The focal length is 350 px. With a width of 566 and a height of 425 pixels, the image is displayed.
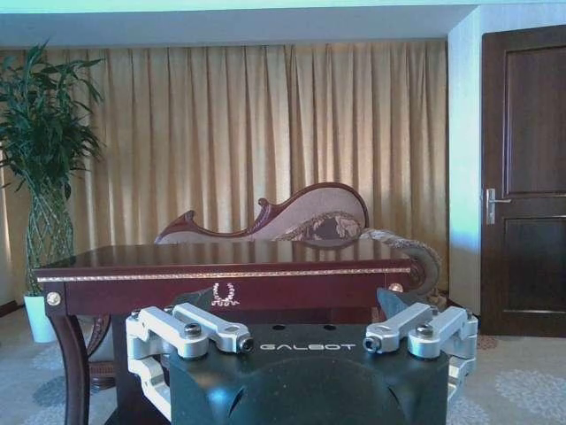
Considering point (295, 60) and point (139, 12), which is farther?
point (295, 60)

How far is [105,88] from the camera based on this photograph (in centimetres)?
311.0

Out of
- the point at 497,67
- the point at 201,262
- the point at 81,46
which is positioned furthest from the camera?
the point at 81,46

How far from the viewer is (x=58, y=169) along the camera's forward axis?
2.486m

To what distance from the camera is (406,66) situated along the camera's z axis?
10.394 feet

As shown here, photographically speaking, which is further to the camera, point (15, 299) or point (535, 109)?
point (15, 299)

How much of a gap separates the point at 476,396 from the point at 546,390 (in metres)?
0.357

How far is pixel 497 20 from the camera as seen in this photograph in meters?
2.315

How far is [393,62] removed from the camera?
3.164 meters

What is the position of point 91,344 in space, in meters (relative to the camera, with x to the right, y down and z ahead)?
(-0.961, 0.667, 1.757)

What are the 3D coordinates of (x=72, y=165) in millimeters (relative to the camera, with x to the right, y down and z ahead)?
(-1550, -373, 2584)

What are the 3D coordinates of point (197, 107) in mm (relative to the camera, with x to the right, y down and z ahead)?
(-739, -973, 3137)

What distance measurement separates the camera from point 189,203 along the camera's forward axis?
319.1 centimetres

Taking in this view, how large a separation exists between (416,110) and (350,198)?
4.095 ft

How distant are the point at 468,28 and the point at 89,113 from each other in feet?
10.361

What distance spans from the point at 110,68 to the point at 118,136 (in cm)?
61.3

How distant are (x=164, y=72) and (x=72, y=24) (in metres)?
0.786

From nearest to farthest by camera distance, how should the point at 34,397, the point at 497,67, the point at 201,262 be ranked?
the point at 201,262 → the point at 34,397 → the point at 497,67

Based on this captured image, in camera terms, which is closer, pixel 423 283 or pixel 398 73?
pixel 423 283

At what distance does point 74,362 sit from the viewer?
114.7cm

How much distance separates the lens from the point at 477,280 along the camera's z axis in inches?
95.29

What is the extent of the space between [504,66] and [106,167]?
3.224 meters

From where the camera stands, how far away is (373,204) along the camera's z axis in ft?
10.597
